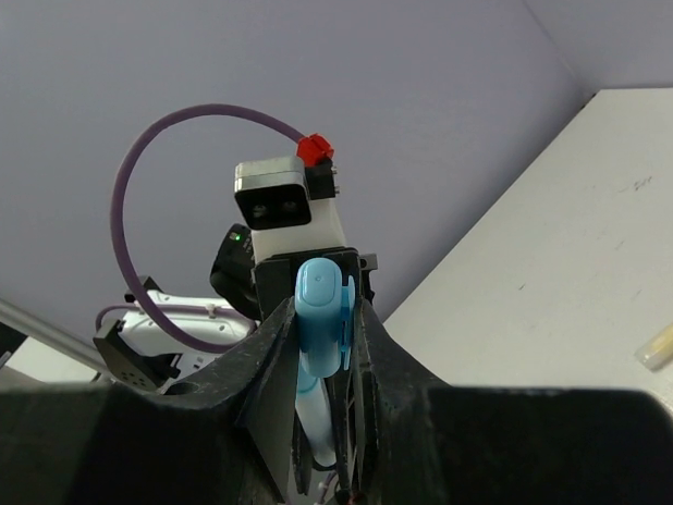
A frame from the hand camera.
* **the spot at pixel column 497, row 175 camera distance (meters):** 0.87
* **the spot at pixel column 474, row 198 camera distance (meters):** 0.88
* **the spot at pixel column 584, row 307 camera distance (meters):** 0.54
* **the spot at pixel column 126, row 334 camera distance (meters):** 0.47
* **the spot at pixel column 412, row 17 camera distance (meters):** 0.75
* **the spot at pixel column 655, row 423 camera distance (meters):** 0.03
